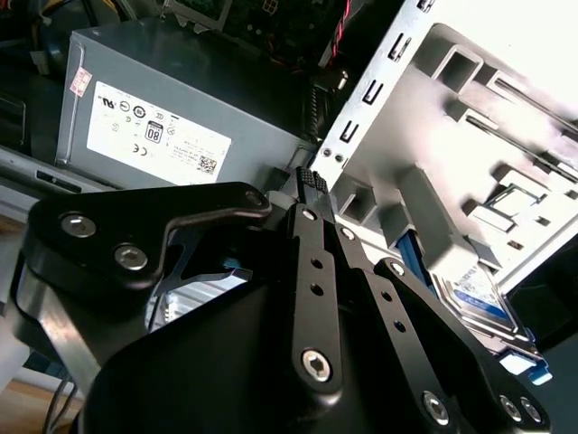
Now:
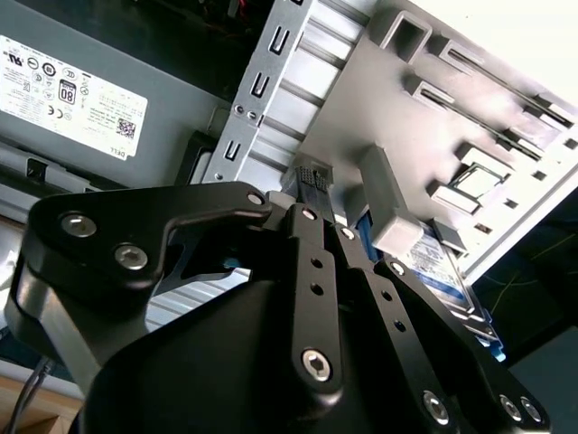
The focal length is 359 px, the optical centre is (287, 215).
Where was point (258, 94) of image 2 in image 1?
[346, 139]
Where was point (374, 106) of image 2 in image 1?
[417, 129]
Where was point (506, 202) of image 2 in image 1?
[538, 220]
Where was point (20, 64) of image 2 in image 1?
[112, 107]
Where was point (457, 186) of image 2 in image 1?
[493, 206]
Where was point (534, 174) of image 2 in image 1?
[567, 193]
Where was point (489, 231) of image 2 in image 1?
[521, 247]
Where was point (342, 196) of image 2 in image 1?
[379, 214]
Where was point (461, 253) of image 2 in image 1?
[496, 270]
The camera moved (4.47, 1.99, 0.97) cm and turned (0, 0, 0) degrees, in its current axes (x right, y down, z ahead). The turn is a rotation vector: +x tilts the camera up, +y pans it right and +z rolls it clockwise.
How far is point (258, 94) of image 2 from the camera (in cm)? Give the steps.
Same point in image 1: (346, 139)
Lens distortion: small
Corrected for the turn = (346, 139) rotated by (0, 0, 0) degrees = (346, 139)
Shift in x = 346 − 258 = 88 px
Pixels from centre = 346 − 287 = 59 px
Depth = (focal length × move right − pixels from centre × move ahead) ÷ shift = (359 × 4.47 − 59 × 0.97) ÷ 88 = (1604.73 − 57.23) ÷ 88 = 1547.5 ÷ 88 = 17.6 cm
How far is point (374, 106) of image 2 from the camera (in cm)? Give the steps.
Same point in image 1: (417, 129)
Lens distortion: small
Corrected for the turn = (417, 129) rotated by (0, 0, 0) degrees = (417, 129)
Shift in x = 417 − 374 = 43 px
Pixels from centre = 417 − 287 = 130 px
Depth = (focal length × move right − pixels from centre × move ahead) ÷ shift = (359 × 4.47 − 130 × 0.97) ÷ 43 = (1604.73 − 126.1) ÷ 43 = 1478.63 ÷ 43 = 34.4 cm
